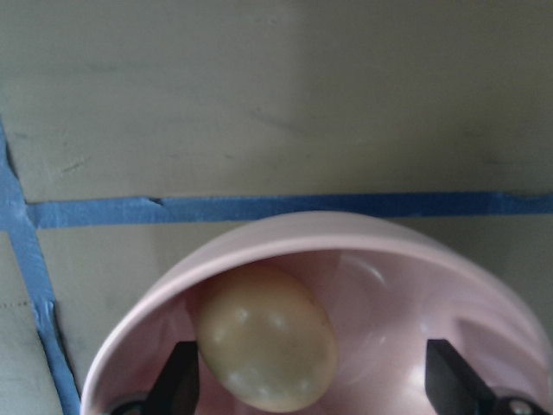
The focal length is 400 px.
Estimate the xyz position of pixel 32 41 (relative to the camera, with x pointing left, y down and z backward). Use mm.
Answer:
(75, -50, -121)

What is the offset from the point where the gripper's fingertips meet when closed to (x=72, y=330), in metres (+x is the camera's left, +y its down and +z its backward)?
(0.097, -0.008, -0.003)

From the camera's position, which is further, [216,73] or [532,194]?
[532,194]

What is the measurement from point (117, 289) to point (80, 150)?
2.16 inches

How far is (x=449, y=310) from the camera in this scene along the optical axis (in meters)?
0.147

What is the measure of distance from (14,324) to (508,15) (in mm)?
212

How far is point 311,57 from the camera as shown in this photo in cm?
12.5

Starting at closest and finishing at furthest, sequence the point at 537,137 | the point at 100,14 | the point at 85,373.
the point at 100,14
the point at 537,137
the point at 85,373

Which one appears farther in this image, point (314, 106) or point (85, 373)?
point (85, 373)

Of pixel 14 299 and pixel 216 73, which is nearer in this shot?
pixel 216 73

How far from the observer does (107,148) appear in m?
0.133

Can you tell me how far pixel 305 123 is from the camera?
13.2 centimetres

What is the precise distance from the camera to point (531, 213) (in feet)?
0.492

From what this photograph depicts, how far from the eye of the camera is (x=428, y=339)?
0.482 ft

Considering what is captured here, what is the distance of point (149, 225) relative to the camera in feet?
0.469

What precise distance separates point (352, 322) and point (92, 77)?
128mm

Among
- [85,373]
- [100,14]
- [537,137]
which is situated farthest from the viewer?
[85,373]

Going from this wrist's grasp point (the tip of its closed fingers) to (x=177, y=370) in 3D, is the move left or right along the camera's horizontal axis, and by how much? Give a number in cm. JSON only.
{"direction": "left", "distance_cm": 4.4}

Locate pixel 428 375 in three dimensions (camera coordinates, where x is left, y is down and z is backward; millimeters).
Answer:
(-55, 62, -148)

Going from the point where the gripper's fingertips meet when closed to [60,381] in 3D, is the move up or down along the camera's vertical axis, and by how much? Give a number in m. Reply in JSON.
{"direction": "down", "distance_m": 0.019}

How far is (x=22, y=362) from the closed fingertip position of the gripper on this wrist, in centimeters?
12.3

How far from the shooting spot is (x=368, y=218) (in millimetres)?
135

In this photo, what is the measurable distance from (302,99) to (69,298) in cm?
11.8

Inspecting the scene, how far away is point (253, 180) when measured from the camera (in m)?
0.138

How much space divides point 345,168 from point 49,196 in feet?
0.340

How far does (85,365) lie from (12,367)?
0.031m

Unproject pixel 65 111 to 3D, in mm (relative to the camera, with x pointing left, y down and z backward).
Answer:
(70, -31, -129)
